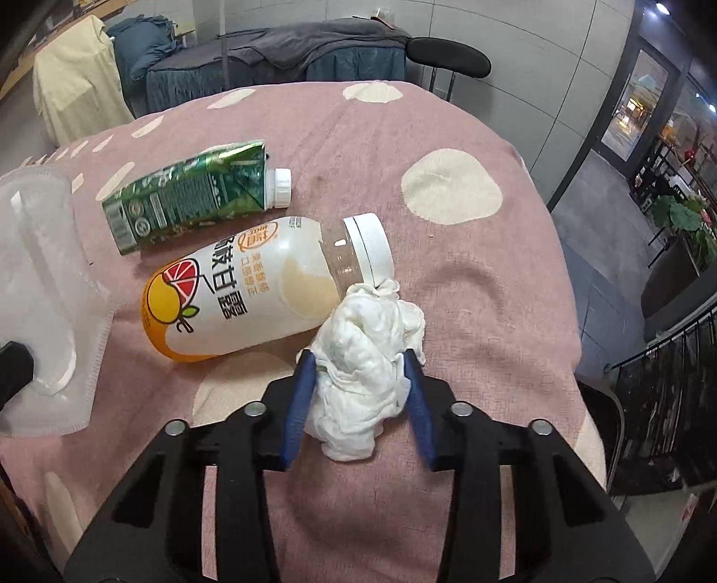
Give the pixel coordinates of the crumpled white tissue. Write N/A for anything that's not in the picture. (367,332)
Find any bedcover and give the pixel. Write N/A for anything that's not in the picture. (447,292)
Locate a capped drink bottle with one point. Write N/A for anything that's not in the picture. (252,288)
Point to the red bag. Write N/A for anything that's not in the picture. N/A
